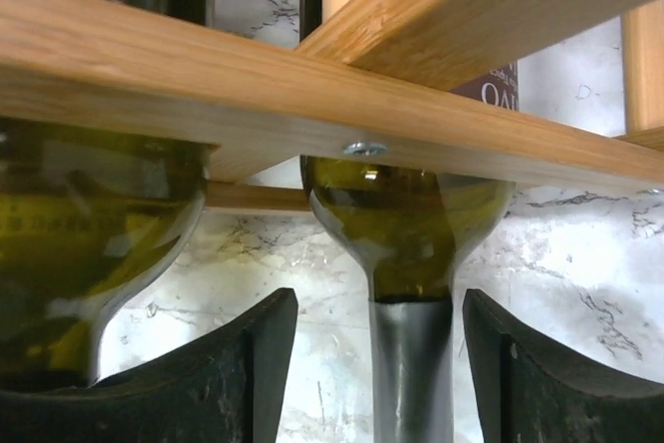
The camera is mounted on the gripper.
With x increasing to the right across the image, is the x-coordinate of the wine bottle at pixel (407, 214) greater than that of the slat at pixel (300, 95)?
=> Yes
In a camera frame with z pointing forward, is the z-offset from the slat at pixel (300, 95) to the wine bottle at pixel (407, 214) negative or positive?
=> Positive
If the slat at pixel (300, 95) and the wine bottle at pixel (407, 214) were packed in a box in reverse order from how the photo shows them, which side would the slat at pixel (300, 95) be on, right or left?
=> Right
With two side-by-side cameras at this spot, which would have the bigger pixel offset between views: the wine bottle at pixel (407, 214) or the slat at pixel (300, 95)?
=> The slat
